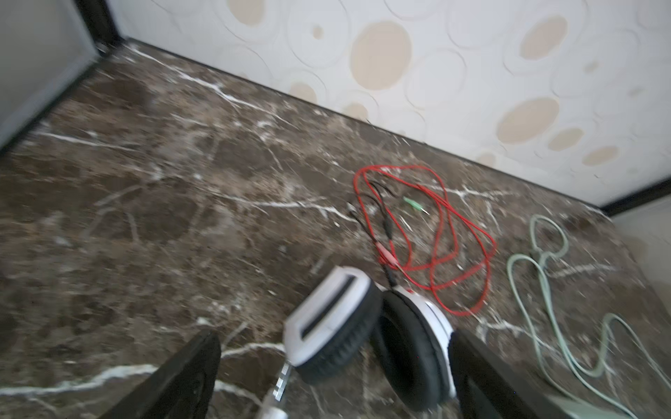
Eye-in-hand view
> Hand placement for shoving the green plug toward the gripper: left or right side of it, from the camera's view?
right
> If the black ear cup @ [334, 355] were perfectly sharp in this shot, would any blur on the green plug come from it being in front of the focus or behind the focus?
behind the focus
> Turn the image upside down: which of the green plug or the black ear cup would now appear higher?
the black ear cup
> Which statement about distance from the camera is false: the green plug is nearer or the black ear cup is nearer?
the green plug is nearer
